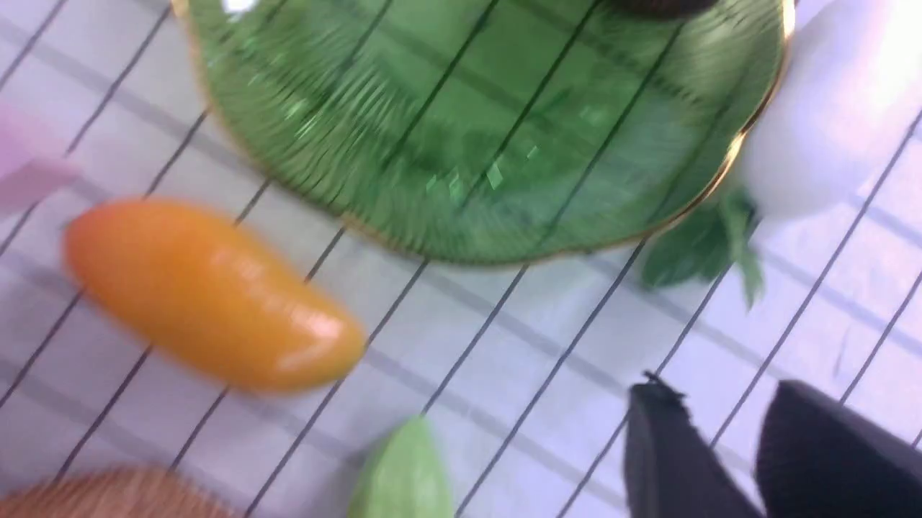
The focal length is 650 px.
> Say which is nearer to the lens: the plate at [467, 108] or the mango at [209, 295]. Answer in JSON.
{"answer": "mango"}
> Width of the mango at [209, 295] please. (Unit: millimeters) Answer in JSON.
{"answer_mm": 59}
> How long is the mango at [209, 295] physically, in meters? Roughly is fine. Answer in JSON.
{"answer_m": 0.12}
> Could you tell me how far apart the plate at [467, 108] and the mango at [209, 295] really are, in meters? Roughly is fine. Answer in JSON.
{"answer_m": 0.14}
